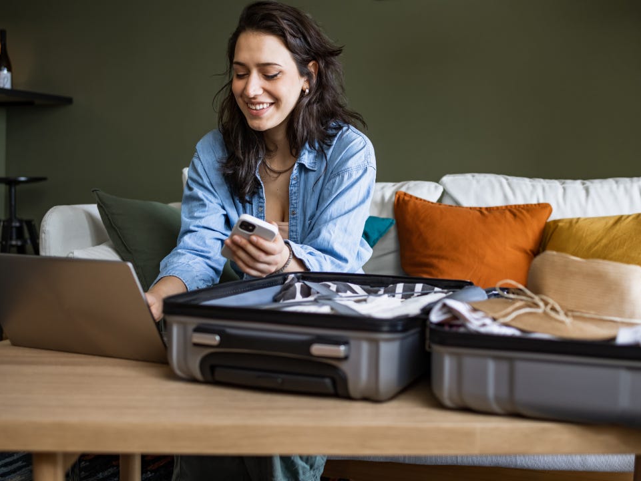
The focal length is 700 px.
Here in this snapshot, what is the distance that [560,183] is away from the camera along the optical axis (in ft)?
7.70

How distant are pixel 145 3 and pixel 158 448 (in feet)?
11.8

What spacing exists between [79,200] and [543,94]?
259 cm

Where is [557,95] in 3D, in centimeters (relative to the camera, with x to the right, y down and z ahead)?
(102, -62, 296)

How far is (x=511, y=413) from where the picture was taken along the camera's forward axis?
614 mm

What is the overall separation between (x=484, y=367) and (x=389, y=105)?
110 inches

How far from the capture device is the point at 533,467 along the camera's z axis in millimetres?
1537

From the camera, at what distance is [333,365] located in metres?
0.64

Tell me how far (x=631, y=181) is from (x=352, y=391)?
1.94 metres

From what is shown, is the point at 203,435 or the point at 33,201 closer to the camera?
the point at 203,435

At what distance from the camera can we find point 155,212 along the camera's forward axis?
2.20m

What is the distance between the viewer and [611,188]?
2.26 meters

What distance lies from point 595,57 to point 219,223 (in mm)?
2128

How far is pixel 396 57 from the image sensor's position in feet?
10.7

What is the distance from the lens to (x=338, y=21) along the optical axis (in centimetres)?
337

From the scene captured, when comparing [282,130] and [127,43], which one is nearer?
[282,130]

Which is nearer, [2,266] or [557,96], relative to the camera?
[2,266]

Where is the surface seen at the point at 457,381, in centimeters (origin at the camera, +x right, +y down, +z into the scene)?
(12, 12, 61)

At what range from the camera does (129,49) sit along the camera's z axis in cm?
385

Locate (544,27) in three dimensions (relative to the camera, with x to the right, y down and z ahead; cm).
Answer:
(97, -92, 297)

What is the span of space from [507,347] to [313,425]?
0.18 m

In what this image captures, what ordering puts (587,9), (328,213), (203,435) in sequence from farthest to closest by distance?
(587,9) → (328,213) → (203,435)

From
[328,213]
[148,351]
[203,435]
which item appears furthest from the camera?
[328,213]
